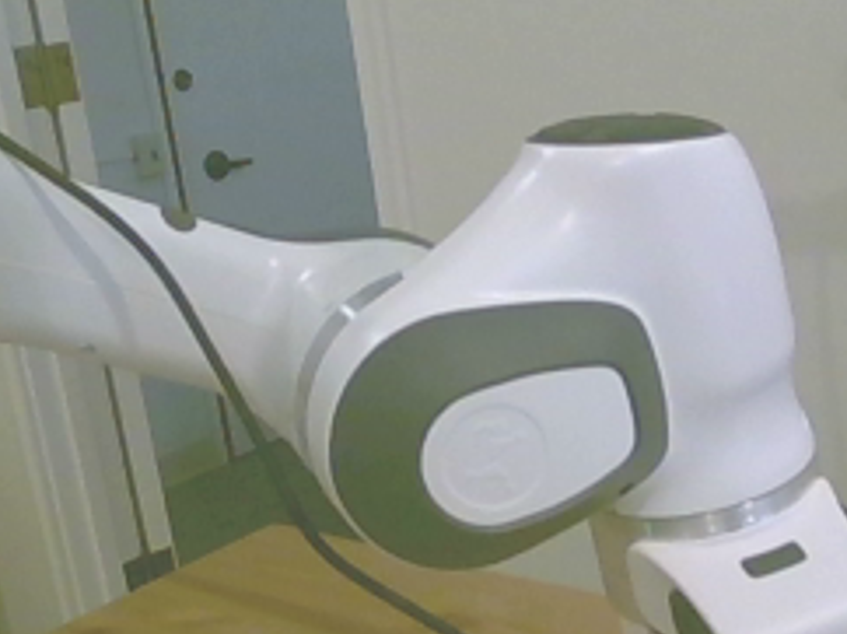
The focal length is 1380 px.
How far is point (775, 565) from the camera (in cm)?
45.6
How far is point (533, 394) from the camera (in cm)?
41.8
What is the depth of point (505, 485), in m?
0.423
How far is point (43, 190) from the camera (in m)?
0.468
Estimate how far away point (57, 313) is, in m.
0.483
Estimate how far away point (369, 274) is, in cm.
48.2
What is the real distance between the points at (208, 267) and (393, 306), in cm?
10.4
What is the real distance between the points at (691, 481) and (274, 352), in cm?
16.1
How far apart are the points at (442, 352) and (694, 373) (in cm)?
8.8
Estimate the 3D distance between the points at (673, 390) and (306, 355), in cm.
12.4
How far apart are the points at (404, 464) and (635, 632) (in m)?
0.227
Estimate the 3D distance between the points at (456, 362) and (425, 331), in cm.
1.5
